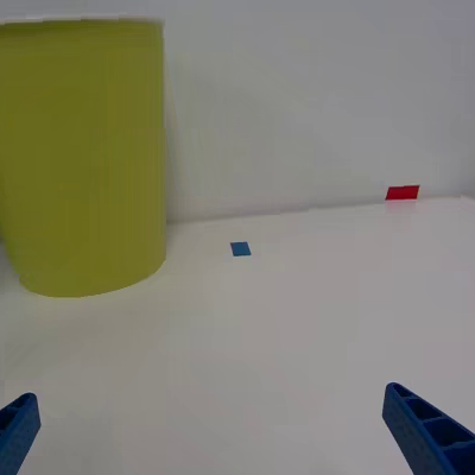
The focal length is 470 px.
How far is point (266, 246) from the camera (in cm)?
51.2
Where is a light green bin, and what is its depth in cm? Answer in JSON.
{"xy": [61, 156], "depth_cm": 36.9}
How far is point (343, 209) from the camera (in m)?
0.605
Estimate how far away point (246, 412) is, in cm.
28.5
